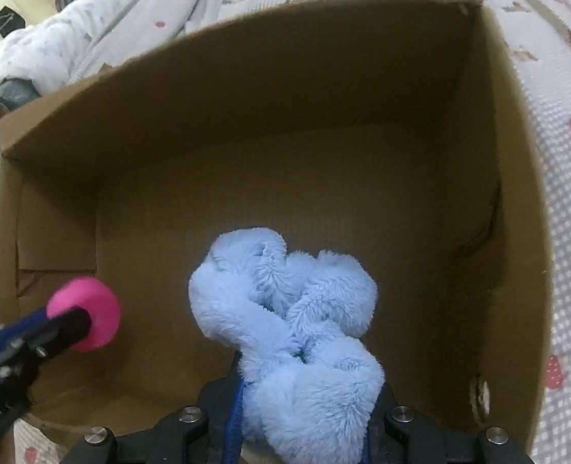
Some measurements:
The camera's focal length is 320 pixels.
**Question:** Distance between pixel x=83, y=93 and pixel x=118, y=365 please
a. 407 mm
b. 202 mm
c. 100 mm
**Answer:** b

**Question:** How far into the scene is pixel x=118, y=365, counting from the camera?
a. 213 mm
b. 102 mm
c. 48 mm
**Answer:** a

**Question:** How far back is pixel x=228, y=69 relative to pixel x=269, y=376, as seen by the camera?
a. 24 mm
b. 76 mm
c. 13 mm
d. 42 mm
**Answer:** d

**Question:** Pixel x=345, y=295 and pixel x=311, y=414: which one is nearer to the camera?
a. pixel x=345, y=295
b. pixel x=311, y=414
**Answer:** b

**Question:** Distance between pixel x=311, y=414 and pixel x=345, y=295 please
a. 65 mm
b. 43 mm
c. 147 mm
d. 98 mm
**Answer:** b

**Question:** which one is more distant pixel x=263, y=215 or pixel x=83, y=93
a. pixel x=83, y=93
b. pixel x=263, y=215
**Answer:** b

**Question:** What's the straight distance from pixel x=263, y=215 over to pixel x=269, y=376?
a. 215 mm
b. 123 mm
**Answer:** b

